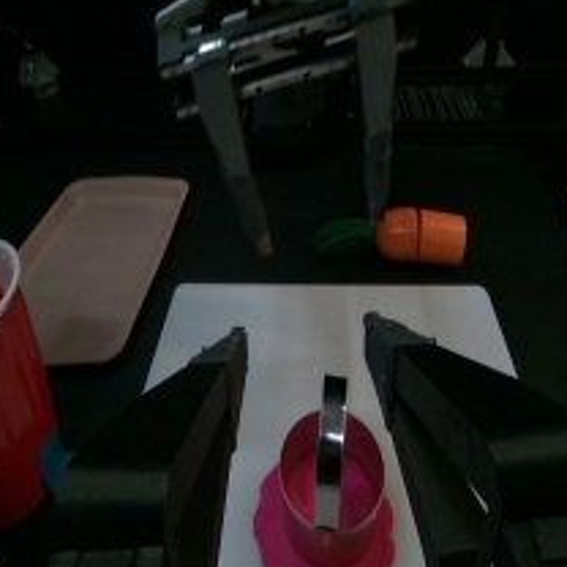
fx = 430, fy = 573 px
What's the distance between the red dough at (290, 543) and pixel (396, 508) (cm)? 6.9 centimeters.
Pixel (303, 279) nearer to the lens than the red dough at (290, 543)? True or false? False.
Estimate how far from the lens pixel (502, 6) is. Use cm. 57.4 centimeters.
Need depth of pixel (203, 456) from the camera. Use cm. 9.3 centimeters.
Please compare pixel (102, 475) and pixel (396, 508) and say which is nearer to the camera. Pixel (102, 475).
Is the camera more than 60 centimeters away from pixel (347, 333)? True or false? False.
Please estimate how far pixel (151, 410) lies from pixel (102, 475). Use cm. 2.0 centimeters.
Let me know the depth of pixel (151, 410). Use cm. 9.2 centimeters.
